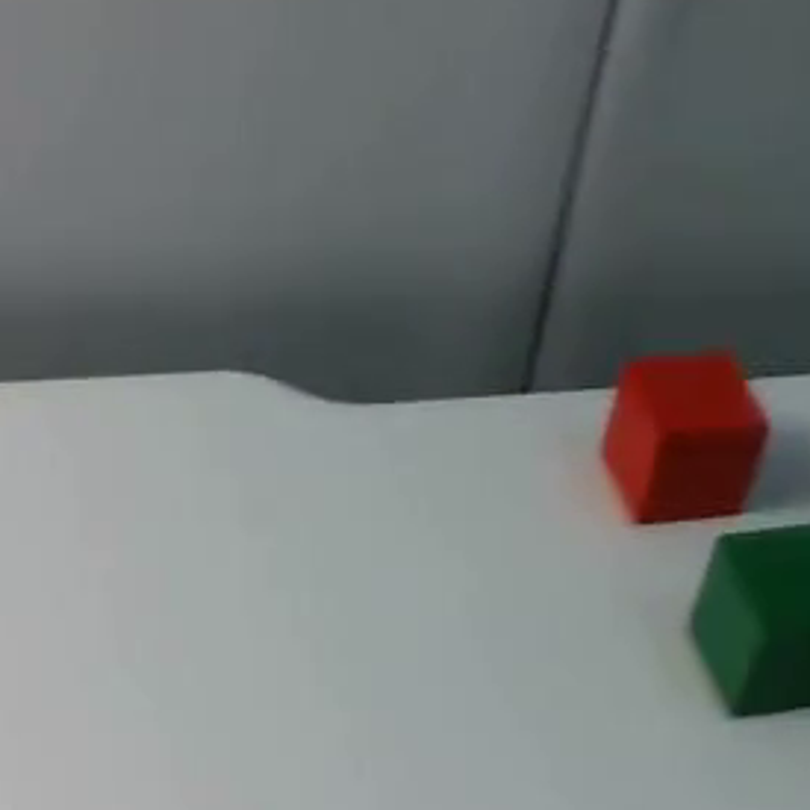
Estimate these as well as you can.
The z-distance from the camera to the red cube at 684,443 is 29in.
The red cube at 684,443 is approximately 3in in width.
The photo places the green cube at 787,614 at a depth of 26in.
